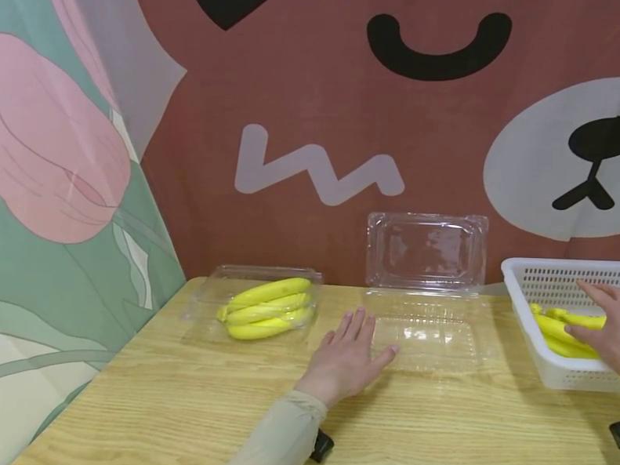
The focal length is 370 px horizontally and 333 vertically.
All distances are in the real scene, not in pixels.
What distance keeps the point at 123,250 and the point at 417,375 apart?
0.514 m

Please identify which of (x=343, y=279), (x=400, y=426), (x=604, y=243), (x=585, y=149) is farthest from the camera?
(x=343, y=279)

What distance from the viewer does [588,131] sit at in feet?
1.609

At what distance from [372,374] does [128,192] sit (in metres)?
0.498

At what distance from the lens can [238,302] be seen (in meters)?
0.639

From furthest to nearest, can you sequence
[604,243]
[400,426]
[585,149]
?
[604,243], [585,149], [400,426]

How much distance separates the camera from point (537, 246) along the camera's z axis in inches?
23.43

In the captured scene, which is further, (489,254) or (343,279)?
(343,279)

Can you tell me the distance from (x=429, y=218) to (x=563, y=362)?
319 millimetres

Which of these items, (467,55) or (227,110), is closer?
(467,55)

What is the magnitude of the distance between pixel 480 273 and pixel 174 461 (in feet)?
1.754

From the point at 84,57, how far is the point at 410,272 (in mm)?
610

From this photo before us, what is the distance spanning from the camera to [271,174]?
2.131ft

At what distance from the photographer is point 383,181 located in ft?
1.993

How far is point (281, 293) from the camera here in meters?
0.635

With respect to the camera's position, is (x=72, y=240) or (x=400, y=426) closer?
(x=400, y=426)

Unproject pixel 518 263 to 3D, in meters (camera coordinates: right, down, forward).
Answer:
(0.365, 0.059, 0.600)

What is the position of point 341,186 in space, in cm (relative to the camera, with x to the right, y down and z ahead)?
(5.5, -8.6, 62.9)

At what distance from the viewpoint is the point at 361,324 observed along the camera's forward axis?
552 mm

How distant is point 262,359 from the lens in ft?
1.961

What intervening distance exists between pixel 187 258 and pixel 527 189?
2.189ft

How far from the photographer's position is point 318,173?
2.053 feet

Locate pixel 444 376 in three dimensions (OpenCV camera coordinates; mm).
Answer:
(201, 240, 519)
